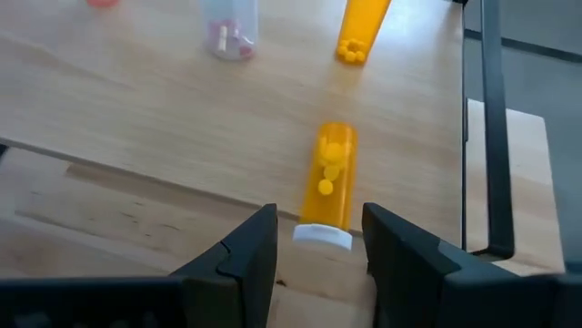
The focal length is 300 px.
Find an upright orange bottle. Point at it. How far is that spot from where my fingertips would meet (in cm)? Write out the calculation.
Where the fingertips would meet: at (325, 214), depth: about 10.9 cm
Upright orange bottle: at (363, 30), depth: about 17.2 cm
Ahead = object depth - fingertip depth = 17.2 - 10.9 = 6.3 cm
Right of the fingertips: about 2.8 cm
Down from the fingertips: about -9.7 cm
Straight-line distance = sqrt(ahead^2 + right^2 + down^2) = sqrt(6.3^2 + 2.8^2 + (-9.7)^2) = 11.9 cm
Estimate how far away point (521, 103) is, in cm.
149.1
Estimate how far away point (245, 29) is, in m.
0.174
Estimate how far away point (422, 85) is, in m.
0.192
